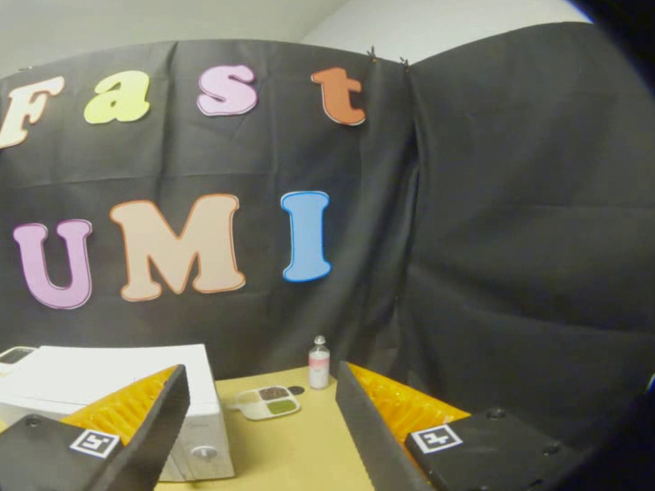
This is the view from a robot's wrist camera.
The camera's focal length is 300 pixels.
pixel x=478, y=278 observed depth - 0.801 m.
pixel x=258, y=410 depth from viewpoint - 0.633 m.
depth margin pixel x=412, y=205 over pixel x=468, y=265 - 0.210 m.
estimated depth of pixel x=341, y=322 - 0.947 m.
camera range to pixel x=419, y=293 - 0.982 m.
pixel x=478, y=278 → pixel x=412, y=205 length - 0.397 m.
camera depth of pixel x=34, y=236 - 0.516 m.
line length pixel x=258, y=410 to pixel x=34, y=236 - 0.874 m.
